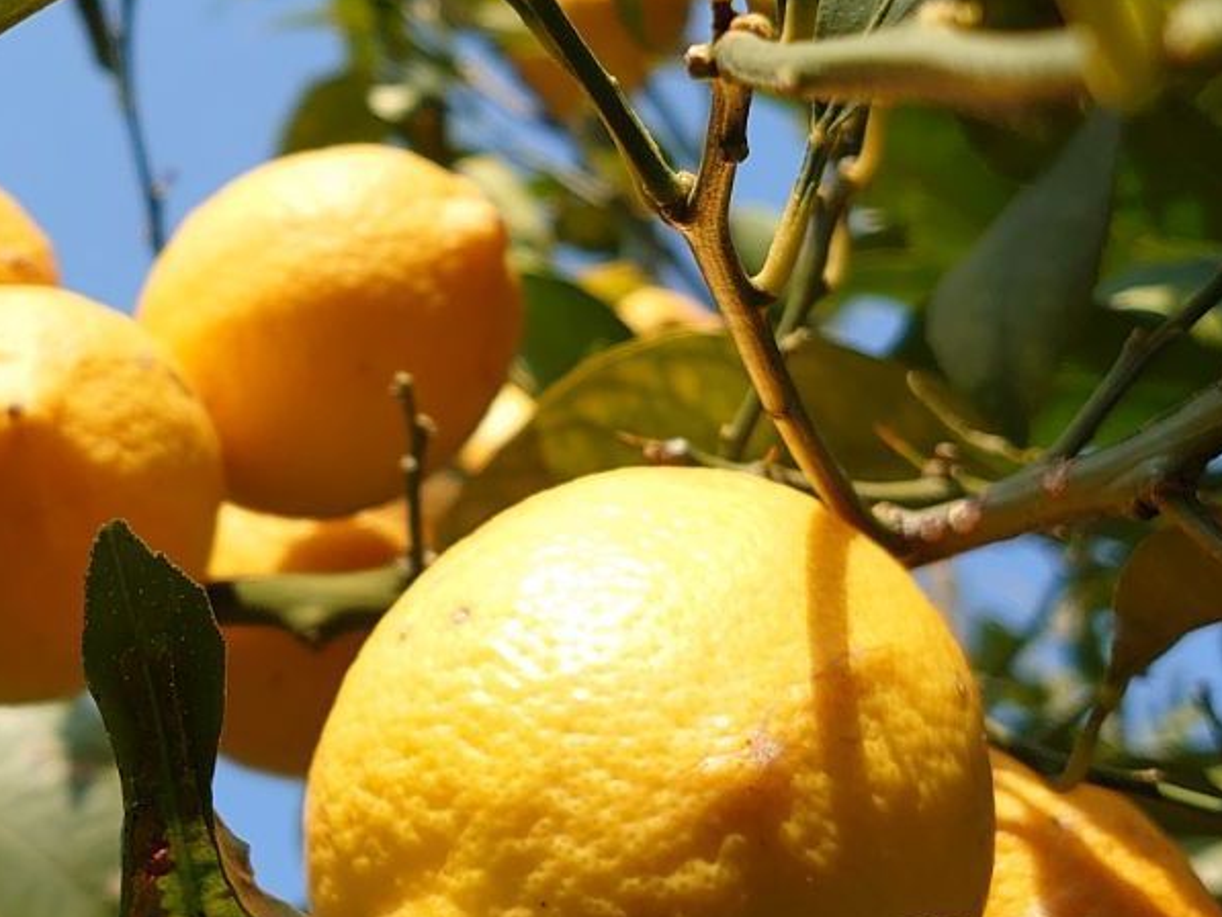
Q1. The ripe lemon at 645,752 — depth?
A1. Roughly 33.0 cm.

